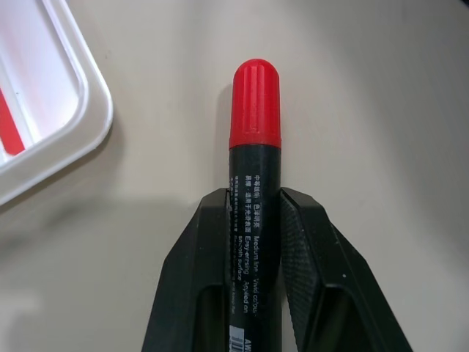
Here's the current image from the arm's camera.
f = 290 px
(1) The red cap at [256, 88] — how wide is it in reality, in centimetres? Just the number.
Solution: 1.6
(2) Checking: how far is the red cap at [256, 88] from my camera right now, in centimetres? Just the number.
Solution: 9.8
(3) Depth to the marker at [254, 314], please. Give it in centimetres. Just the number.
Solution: 8.6
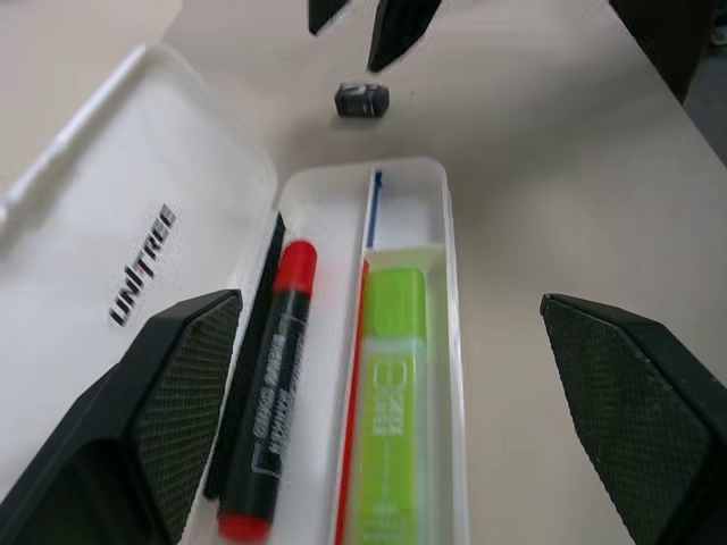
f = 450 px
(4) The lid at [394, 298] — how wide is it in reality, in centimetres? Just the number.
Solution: 2.5
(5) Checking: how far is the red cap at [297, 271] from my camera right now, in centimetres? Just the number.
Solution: 19.4
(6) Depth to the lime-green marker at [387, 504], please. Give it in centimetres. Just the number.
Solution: 14.1
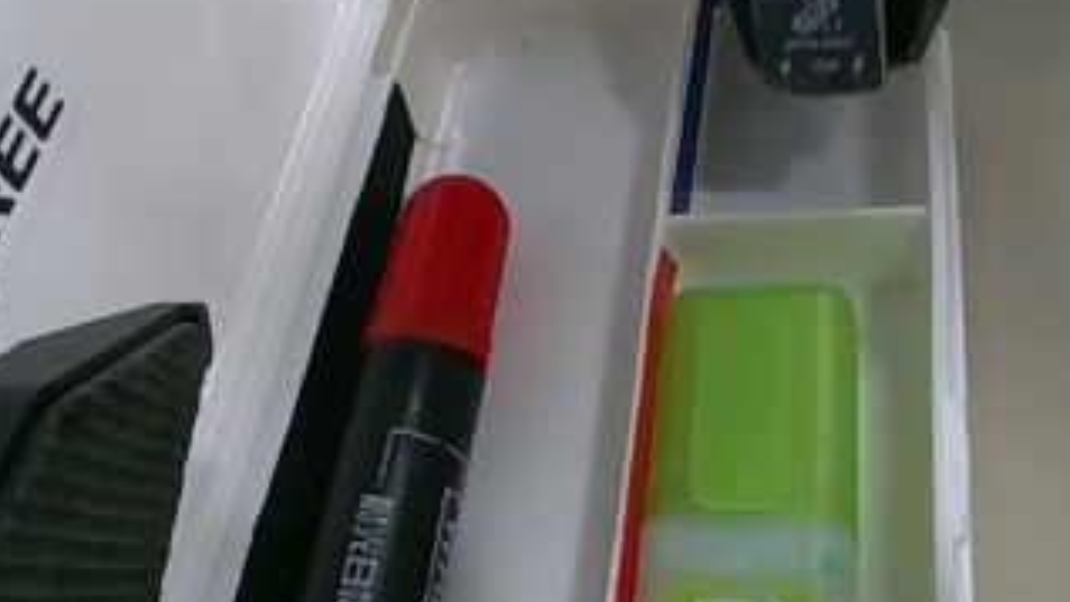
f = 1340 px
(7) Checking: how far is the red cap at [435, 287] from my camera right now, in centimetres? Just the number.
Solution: 18.1
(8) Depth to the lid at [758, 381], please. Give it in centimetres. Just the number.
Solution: 16.9
